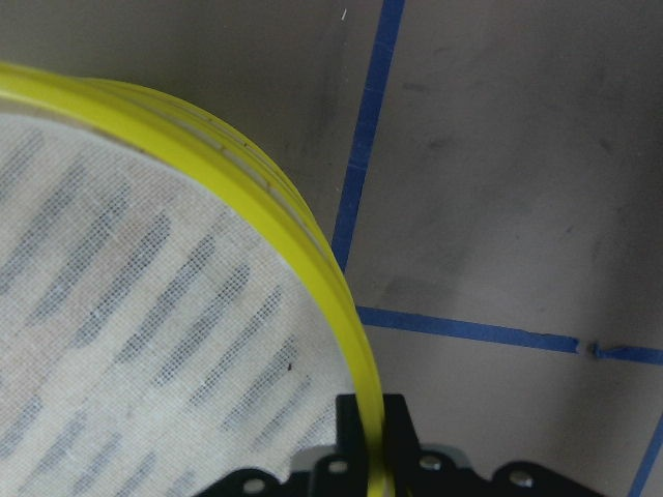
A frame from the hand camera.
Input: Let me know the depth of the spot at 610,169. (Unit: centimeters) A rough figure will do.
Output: 26 centimeters
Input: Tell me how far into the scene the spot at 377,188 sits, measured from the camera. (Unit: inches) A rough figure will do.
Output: 10 inches
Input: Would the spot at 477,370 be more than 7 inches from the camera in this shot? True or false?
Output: true
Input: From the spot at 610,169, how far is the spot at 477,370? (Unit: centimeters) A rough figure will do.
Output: 13 centimeters
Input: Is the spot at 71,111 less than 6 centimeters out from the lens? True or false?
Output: false
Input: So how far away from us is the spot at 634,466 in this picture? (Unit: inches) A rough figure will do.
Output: 13 inches
